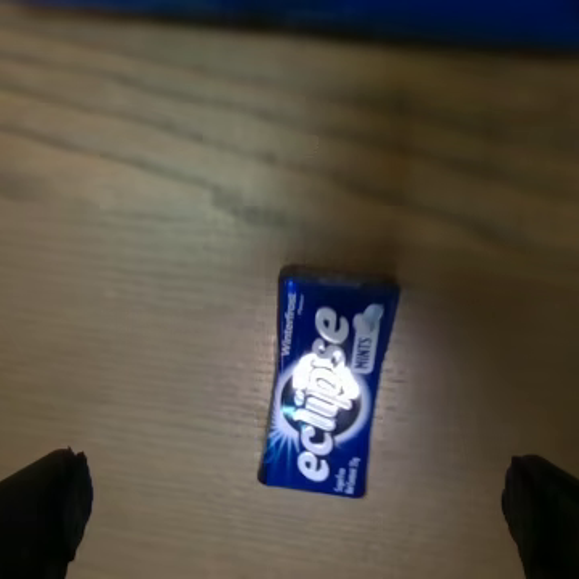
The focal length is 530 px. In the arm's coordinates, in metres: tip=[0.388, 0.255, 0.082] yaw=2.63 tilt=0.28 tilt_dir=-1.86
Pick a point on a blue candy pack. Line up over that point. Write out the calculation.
Blue candy pack: pixel (333, 381)
Spot straight below the gripper: (320, 342)
Error right in the image ≈ 0.004 m
Error up in the image ≈ -0.013 m
Image right, in the arm's axes = (cos(yaw), sin(yaw)) = (cos(2.63), sin(2.63)) = (-0.872, 0.490)
Image up, in the arm's axes = (-sin(yaw), cos(yaw)) = (-0.490, -0.872)
Move = error right · image right + error up · image up = 0.004 · (-0.872, 0.490) + (-0.013) · (-0.490, -0.872) = (0.003, 0.013) m
Target = tip + move = (0.388, 0.255) + (0.003, 0.013) = (0.391, 0.268) m
Distance to move = √(0.003² + 0.013²) = 0.013 m
Lined up to begin with (within 0.02 m)? 0.013 < 0.02, so yes
